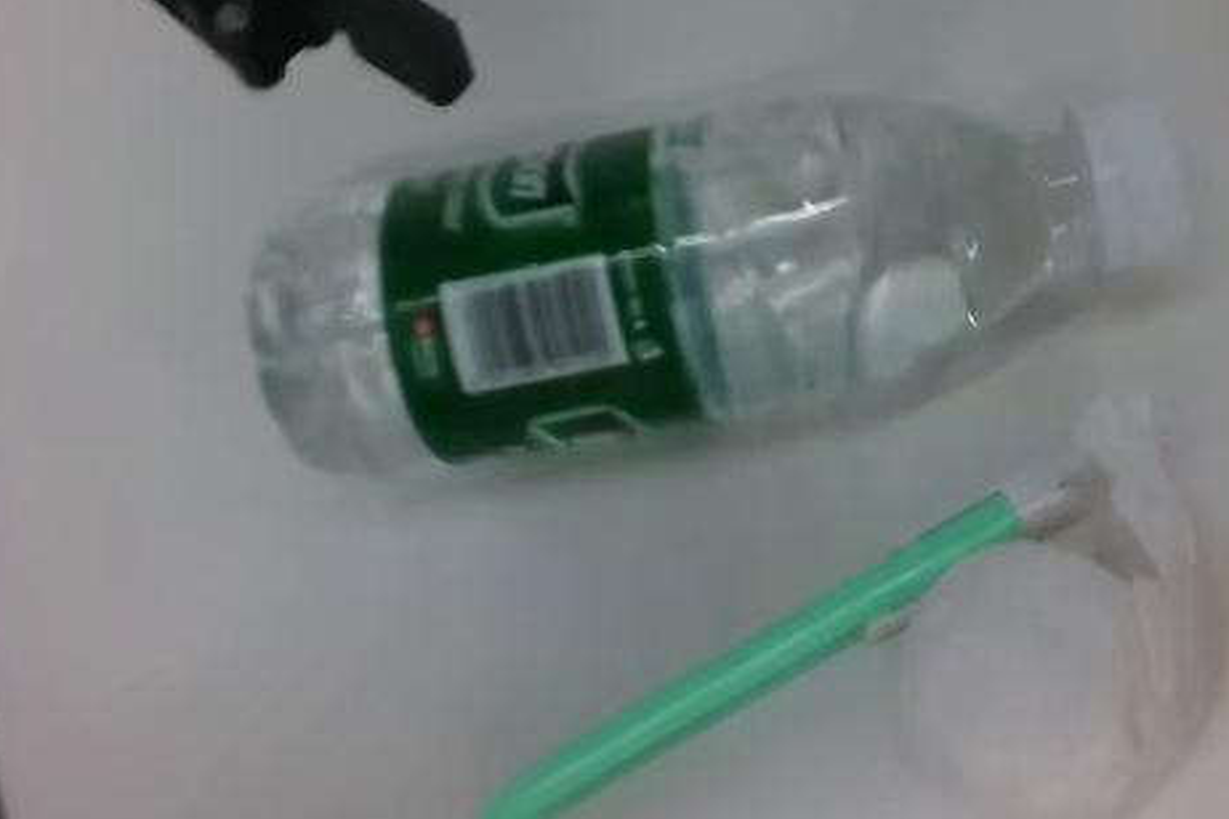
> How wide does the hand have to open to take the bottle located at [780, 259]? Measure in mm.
approx. 58 mm
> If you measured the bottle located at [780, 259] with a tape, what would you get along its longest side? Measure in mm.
approx. 172 mm
